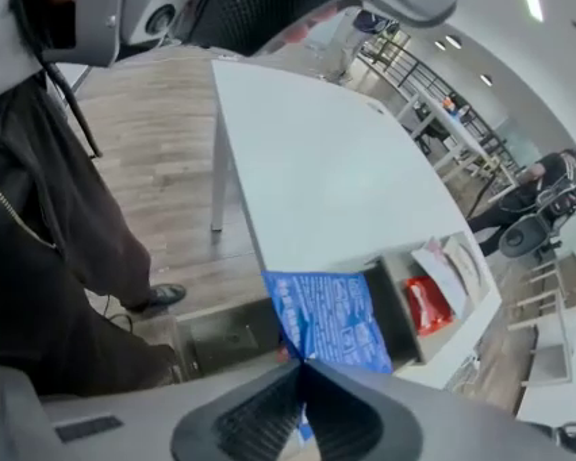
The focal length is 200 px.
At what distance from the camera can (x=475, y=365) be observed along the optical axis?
3.570 ft

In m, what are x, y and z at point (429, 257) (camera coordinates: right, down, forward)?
(0.147, 0.025, 0.184)

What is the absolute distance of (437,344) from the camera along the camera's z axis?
152mm

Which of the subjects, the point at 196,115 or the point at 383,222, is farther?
the point at 196,115

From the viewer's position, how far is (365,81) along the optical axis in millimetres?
3599

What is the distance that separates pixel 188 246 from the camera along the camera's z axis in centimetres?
94.7

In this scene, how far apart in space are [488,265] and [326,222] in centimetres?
313.7

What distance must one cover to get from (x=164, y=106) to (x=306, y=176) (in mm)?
1727

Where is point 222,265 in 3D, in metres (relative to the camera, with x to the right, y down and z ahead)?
(-0.317, 0.164, 0.954)

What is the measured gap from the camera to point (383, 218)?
0.324 m

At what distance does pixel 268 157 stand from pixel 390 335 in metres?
0.285

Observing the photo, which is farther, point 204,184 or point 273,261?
point 204,184

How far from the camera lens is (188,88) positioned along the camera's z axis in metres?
1.599

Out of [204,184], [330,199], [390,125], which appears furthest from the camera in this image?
[204,184]

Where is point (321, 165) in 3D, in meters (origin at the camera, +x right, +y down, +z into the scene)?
(0.054, -0.109, 0.334)

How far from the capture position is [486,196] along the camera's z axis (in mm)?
3145

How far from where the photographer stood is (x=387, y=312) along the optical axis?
0.635 ft

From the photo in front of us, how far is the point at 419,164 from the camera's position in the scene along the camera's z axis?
50.8cm

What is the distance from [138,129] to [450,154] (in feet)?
8.258

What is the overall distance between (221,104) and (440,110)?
7.196 ft

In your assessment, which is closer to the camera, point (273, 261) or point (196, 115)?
point (273, 261)

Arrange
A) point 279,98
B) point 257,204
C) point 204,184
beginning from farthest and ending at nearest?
point 204,184, point 279,98, point 257,204
